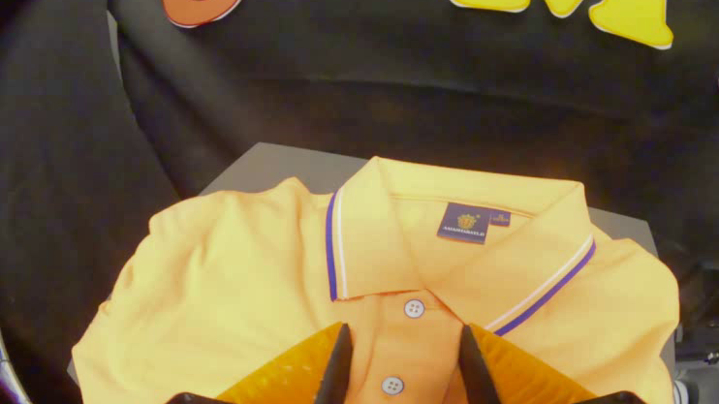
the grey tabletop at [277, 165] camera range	27.0 centimetres
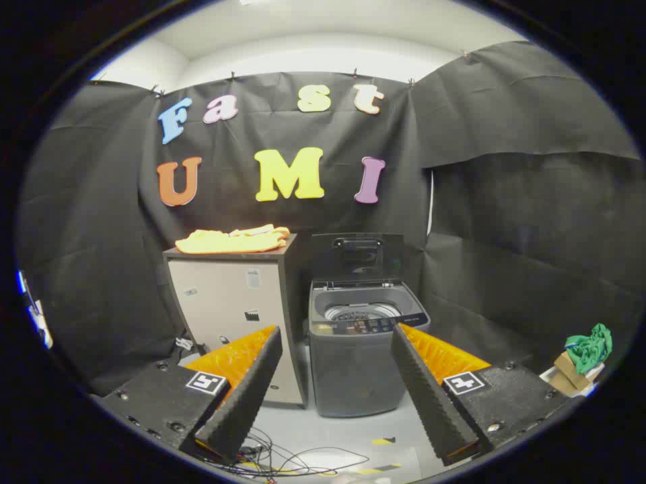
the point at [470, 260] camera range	84.8 centimetres
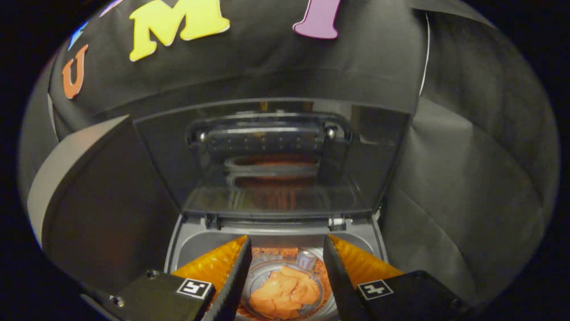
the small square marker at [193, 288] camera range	5.7 centimetres
